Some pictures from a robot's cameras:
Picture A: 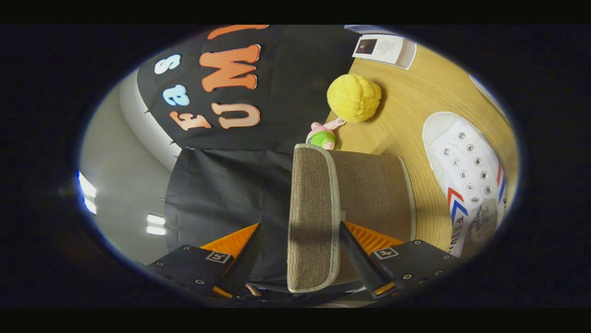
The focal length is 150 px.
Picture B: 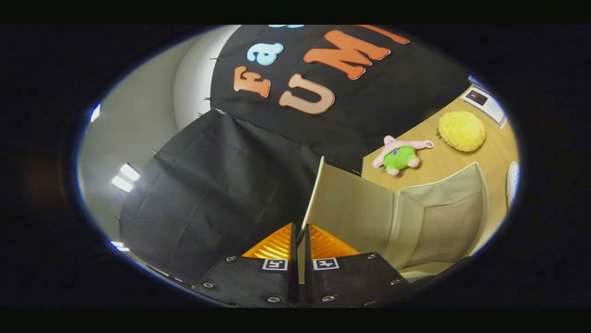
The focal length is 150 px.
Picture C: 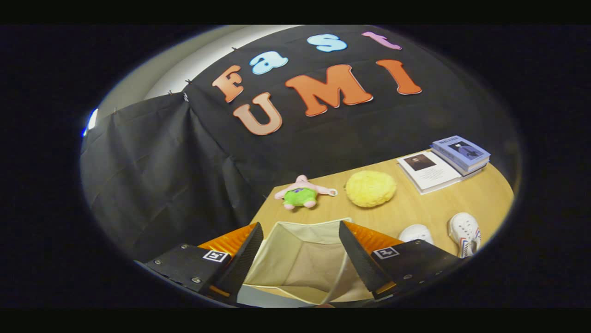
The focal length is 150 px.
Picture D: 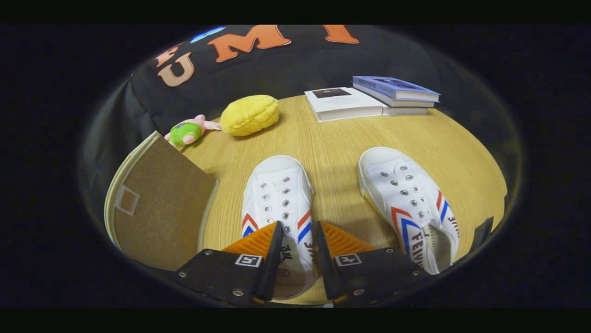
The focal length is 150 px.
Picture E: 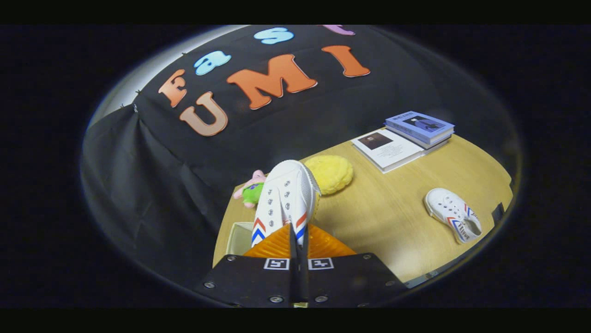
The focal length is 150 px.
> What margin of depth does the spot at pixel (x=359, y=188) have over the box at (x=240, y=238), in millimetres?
125 mm, approximately.
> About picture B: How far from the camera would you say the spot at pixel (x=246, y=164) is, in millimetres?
I'd estimate 880 mm.
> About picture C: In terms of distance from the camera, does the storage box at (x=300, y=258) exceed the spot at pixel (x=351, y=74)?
Nope.
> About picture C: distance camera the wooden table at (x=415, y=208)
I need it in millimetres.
It's roughly 323 mm from the lens.
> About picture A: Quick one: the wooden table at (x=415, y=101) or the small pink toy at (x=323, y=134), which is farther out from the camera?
The small pink toy is farther.
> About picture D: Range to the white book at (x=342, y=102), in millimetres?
314 mm.
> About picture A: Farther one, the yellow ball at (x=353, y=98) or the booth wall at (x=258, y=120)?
The booth wall, I'd say.
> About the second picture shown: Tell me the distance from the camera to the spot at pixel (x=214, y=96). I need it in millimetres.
That's 910 mm.
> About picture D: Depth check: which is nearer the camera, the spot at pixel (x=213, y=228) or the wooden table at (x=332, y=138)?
The spot at pixel (x=213, y=228), by the look of it.
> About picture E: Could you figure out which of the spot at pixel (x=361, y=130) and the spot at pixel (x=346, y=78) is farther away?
The spot at pixel (x=361, y=130) lies farther out.
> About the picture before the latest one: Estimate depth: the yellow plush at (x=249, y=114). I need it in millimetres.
Maybe 287 mm.
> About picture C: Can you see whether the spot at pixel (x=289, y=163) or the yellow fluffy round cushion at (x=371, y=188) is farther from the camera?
The spot at pixel (x=289, y=163) is the farther one.
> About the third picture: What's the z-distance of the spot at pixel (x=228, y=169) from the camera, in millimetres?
Looks like 1022 mm.
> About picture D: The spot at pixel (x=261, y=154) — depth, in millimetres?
Around 276 mm.
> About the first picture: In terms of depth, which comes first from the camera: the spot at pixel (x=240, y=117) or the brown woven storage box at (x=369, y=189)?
Should be the brown woven storage box at (x=369, y=189).
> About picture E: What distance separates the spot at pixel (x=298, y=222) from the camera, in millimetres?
130 mm.
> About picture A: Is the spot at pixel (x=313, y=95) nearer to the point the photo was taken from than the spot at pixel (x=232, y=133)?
Yep.
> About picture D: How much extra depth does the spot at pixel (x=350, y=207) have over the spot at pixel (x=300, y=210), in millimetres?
That's about 22 mm.
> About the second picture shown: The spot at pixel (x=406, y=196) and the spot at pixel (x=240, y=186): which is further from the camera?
Probably the spot at pixel (x=240, y=186).
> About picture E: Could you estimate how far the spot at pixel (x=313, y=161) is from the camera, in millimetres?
The depth is 476 mm.
